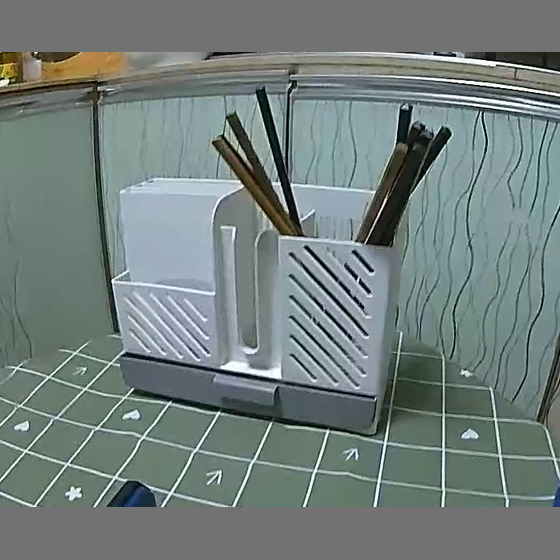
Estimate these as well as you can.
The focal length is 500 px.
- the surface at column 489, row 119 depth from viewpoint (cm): 58
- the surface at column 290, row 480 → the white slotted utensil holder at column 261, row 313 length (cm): 13
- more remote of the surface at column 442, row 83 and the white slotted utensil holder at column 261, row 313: surface at column 442, row 83
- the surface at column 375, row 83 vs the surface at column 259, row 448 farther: surface at column 375, row 83
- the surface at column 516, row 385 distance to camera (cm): 67
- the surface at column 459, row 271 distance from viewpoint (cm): 67
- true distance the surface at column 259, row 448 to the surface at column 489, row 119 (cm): 50
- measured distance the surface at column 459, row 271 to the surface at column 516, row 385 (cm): 20
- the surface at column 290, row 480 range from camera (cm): 34
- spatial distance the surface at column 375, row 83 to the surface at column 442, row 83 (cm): 10
